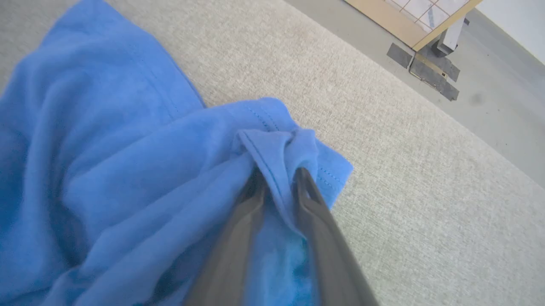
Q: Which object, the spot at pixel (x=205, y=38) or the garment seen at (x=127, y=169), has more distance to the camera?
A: The spot at pixel (x=205, y=38).
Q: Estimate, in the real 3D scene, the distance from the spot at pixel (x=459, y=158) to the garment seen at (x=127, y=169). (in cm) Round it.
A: 23 cm.
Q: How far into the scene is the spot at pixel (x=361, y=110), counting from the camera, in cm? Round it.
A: 16 cm.
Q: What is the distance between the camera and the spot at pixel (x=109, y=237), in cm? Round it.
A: 8 cm.
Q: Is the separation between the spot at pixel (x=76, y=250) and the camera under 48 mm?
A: Nope.
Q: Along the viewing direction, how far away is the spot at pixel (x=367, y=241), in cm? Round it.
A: 13 cm.
